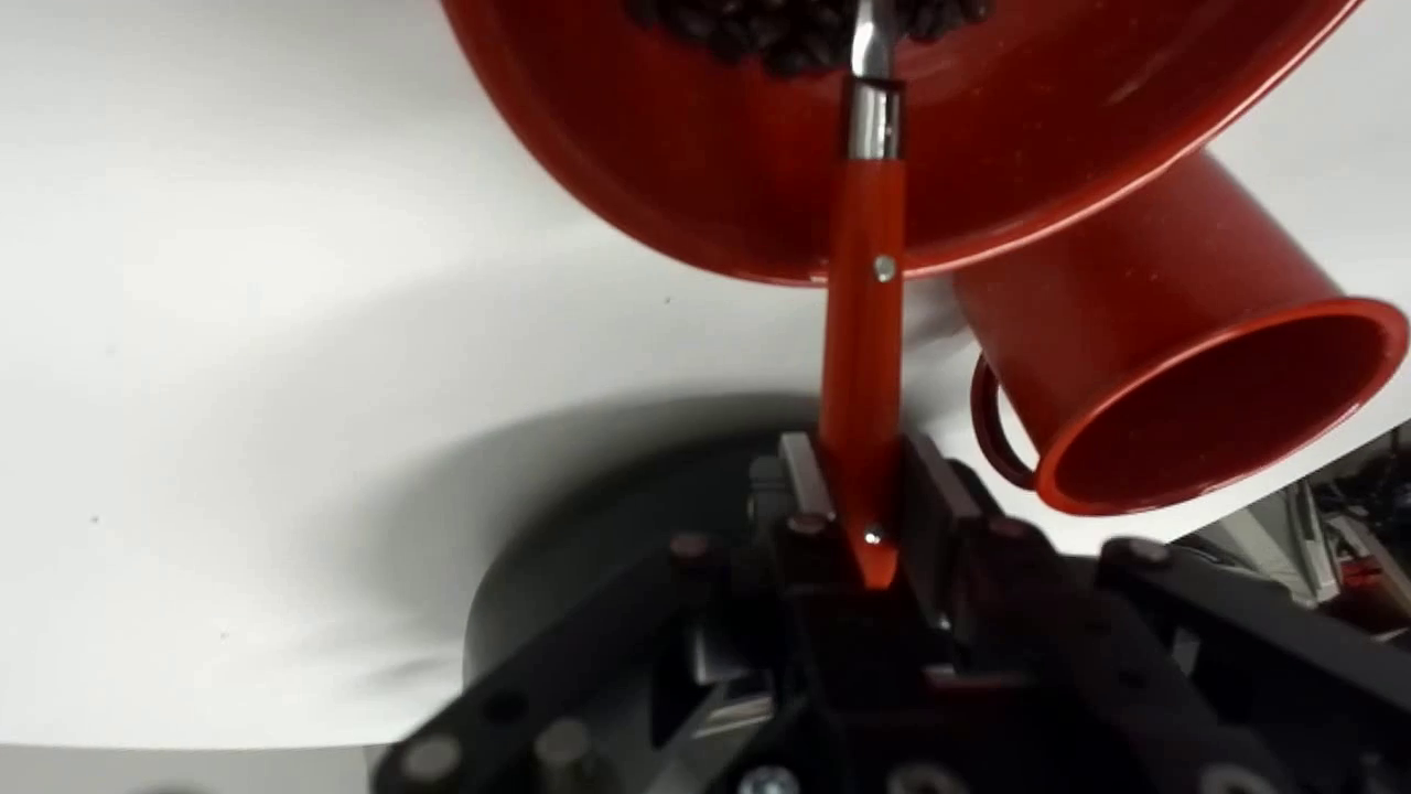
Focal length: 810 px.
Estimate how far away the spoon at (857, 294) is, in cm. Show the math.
Actual size ~ 1.4 cm
Edge pixels: (827, 294), (903, 296)
Size in pixels = sqrt((903 - 827)**2 + (296 - 294)**2) = 76 px
Distance from the camera = focal length * actual size / size in pixels = 810 * 1.4 / 76 = 14.9 cm
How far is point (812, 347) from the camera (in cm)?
27.7
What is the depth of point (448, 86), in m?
0.181
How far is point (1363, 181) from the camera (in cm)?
26.9
